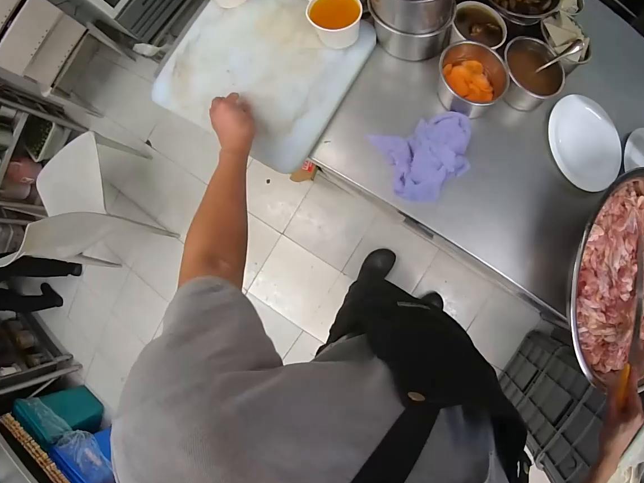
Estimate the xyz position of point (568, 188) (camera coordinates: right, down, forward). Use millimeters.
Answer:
(466, -87, 525)

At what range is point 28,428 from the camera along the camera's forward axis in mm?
1078

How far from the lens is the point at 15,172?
1.349m

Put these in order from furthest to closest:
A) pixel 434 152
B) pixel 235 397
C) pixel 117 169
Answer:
pixel 117 169 → pixel 434 152 → pixel 235 397

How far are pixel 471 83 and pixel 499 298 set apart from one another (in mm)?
993

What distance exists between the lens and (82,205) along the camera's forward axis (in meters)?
1.088

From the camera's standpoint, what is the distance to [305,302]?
4.722ft

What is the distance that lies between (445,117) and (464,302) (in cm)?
99.8

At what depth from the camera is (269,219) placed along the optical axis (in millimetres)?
1495

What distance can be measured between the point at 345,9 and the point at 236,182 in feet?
1.139

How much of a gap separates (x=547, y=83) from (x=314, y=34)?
0.450 metres

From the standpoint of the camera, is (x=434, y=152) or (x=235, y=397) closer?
(x=235, y=397)

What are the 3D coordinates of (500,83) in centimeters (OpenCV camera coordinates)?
(31.8, -26.5, 50.1)

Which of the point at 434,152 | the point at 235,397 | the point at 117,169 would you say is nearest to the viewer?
the point at 235,397

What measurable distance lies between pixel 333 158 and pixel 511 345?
3.981 ft

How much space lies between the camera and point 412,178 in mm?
555

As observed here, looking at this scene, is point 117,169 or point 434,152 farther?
point 117,169

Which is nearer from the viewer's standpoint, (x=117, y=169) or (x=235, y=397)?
(x=235, y=397)

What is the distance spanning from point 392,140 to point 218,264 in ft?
1.240

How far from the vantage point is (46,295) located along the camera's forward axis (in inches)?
63.94

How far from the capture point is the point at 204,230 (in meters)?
0.394

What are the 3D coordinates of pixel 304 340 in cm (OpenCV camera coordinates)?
(-7.0, 41.7, 142.7)

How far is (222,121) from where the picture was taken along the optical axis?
20.35 inches
